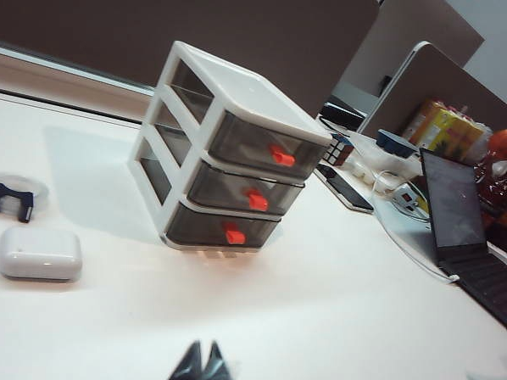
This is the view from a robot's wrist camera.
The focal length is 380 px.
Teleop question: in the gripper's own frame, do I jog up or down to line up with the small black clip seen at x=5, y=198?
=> down
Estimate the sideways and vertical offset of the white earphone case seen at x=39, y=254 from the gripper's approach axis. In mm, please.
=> 140 left, then 88 down
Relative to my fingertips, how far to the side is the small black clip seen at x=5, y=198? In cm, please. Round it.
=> 19 left
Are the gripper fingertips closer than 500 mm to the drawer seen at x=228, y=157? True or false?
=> true
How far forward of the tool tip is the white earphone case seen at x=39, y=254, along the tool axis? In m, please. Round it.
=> 0.16
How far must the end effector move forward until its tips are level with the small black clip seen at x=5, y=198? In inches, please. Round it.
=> 9
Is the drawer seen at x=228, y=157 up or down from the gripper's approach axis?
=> down
